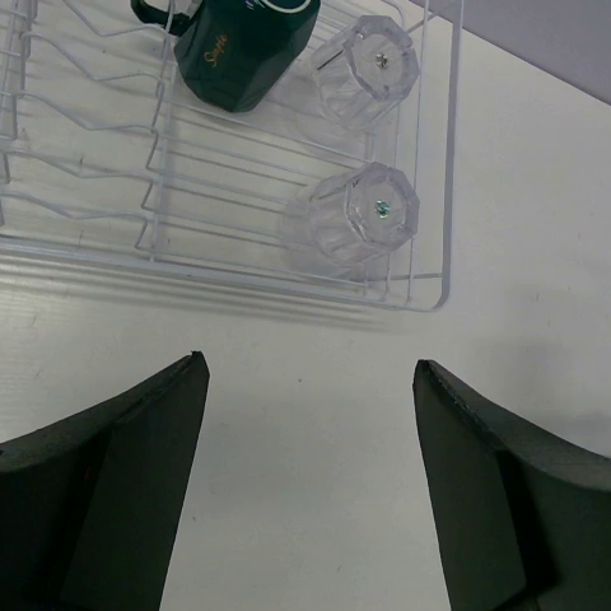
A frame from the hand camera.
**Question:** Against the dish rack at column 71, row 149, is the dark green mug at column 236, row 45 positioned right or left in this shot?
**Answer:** right

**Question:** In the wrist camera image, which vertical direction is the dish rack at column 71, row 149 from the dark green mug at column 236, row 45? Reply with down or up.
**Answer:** down

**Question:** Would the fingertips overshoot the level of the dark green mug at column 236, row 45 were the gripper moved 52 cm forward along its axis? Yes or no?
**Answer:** Yes

